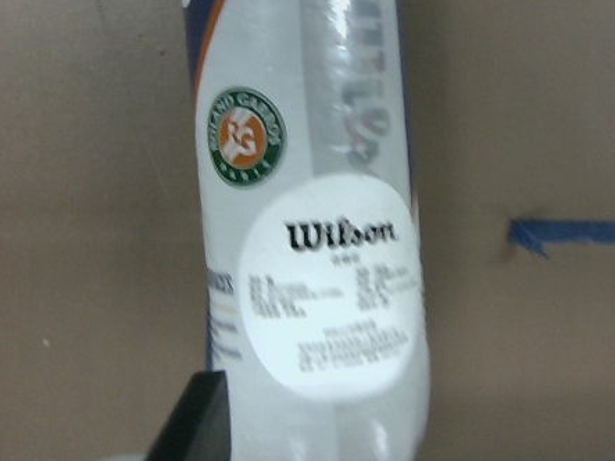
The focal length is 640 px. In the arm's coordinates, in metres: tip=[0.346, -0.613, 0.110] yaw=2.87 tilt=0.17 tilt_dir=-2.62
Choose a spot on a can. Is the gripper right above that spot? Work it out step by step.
Can: at (318, 343)
Spot straight below the gripper: (396, 342)
Error right in the picture ~ -0.025 m
Error up in the picture ~ 0.002 m
Picture right, in the arm's axes = (cos(yaw), sin(yaw)) = (cos(2.87), sin(2.87)) = (-0.963, 0.268)
Picture up, in the arm's axes = (-sin(yaw), cos(yaw)) = (-0.268, -0.963)
Move = error right * picture right + error up * picture up = -0.025 * (-0.963, 0.268) + 0.002 * (-0.268, -0.963) = (0.024, -0.009) m
Target = tip + move = (0.346, -0.613) + (0.024, -0.009) = (0.370, -0.622) m
Distance to move = sqrt(0.024**2 + (-0.009)**2) = 0.026 m
Lined up (within 0.02 m)? 0.026 >= 0.02, so no
